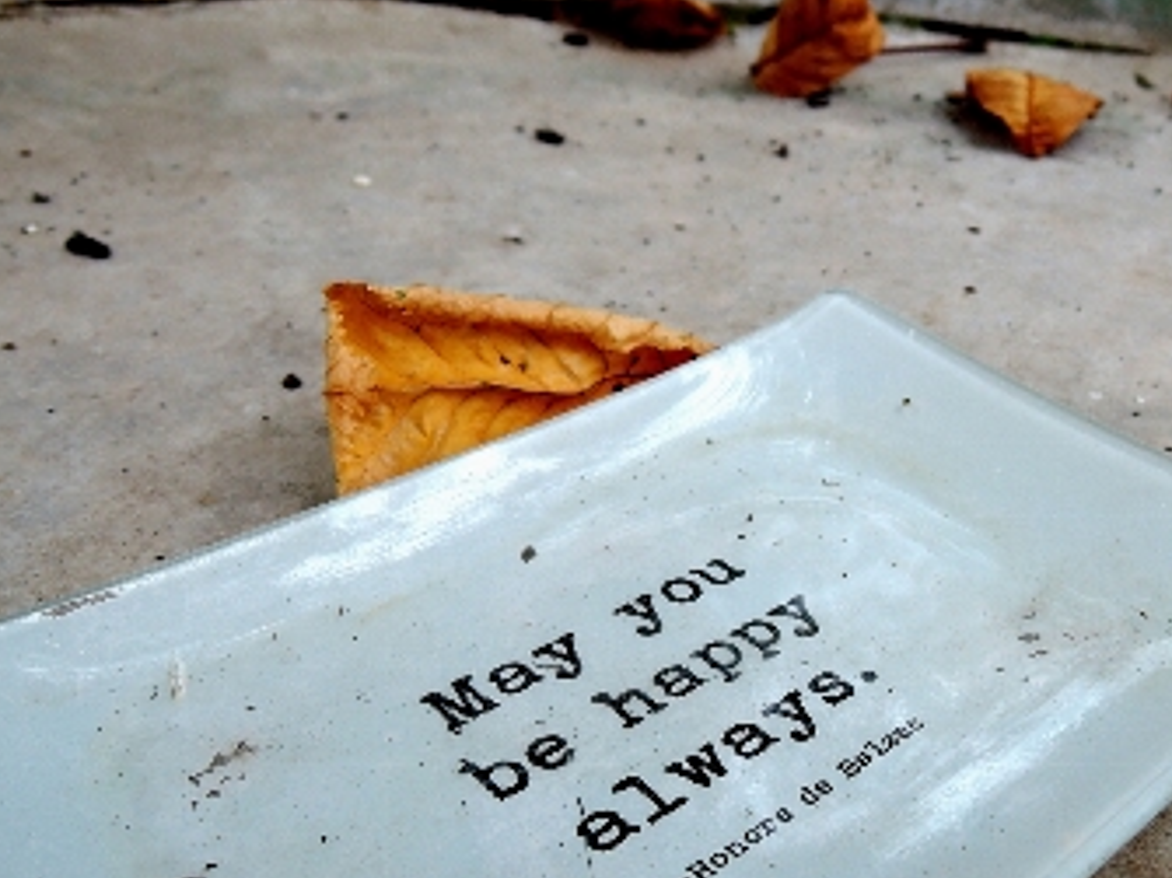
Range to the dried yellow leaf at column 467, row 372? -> 21.7 centimetres
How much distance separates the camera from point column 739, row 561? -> 19.7 centimetres
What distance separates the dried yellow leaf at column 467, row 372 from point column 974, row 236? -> 9.1 centimetres
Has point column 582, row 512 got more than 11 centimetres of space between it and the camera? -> Yes
